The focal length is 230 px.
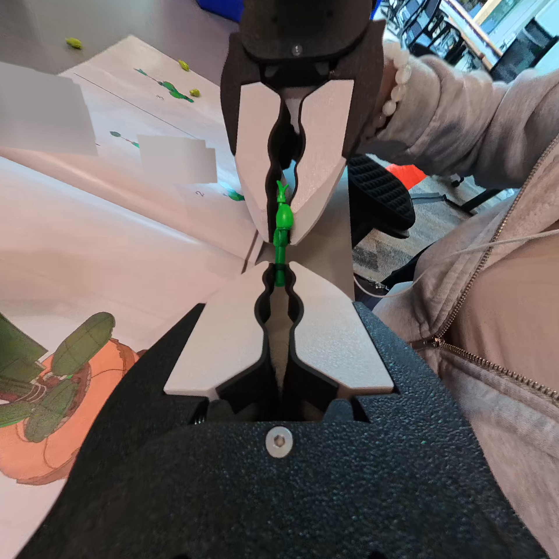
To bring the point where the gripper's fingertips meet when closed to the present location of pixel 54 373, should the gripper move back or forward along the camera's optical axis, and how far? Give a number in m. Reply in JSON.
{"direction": "back", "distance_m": 0.042}

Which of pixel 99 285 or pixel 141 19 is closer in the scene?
pixel 99 285

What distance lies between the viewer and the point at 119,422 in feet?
0.19

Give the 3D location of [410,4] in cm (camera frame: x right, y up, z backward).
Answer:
(162.6, 339.8, -290.1)

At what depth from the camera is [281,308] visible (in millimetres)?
166

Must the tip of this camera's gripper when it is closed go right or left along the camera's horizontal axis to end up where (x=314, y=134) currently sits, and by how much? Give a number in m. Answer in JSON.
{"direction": "right", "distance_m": 0.019}

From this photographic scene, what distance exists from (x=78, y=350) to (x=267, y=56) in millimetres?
182

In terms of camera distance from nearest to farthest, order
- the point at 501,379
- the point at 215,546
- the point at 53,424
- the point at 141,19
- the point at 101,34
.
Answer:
the point at 215,546, the point at 53,424, the point at 501,379, the point at 101,34, the point at 141,19

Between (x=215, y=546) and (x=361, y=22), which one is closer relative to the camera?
(x=215, y=546)

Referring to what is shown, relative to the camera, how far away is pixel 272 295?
16.9 cm

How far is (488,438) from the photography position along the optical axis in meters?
0.14

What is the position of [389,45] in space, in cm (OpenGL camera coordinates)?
(7.5, 15.9, -16.0)

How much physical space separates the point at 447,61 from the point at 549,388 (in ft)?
14.43

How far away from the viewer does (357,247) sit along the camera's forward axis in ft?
4.51

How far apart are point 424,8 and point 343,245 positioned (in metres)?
4.15

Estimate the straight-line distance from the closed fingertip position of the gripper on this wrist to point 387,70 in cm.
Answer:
16.2

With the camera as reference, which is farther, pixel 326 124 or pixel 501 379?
pixel 501 379

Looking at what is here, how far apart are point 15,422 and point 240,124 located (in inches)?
6.89

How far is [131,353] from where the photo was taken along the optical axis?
11.7 cm

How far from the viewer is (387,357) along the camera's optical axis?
72 mm

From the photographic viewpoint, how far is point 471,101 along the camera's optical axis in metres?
0.23

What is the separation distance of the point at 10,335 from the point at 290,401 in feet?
0.45

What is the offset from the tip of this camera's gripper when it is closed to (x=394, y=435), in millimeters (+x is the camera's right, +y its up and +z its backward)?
(24, -42, 94)

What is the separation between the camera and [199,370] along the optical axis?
69 mm

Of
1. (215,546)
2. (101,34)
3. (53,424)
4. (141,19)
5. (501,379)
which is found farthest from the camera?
(141,19)

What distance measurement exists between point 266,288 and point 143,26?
0.32 meters

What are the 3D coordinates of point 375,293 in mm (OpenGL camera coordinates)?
(149, -21, -364)
